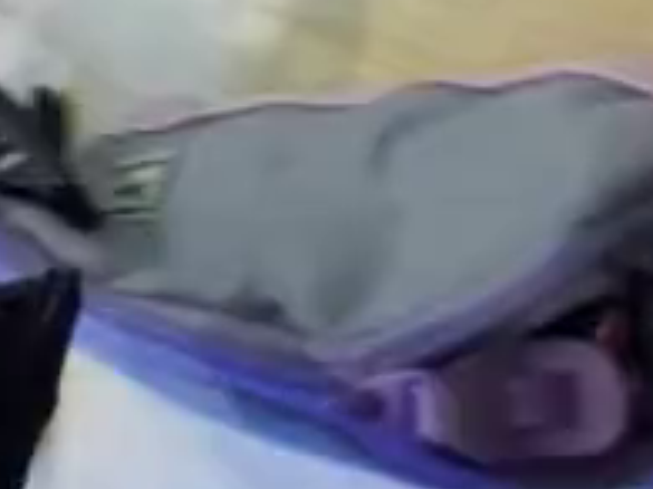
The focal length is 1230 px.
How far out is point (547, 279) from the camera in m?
0.21

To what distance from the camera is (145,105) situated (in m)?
0.42

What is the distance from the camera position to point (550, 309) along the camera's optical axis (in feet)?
0.69

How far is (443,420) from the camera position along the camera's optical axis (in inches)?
7.53

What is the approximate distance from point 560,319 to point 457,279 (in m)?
0.02

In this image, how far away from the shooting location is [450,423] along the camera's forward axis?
192 millimetres

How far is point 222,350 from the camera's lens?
22.8cm

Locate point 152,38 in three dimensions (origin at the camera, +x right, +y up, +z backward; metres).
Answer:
(-0.060, 0.071, -0.420)

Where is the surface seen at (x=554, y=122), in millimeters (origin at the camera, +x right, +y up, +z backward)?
(43, 23, -231)

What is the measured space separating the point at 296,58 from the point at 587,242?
0.547 feet

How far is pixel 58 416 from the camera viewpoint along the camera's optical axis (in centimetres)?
45.5

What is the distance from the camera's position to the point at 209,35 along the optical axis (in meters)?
0.39

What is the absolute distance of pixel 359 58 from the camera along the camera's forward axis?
0.34 metres

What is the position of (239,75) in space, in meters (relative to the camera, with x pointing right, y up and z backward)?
(-0.027, 0.053, -0.380)

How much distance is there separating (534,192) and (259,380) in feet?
0.20
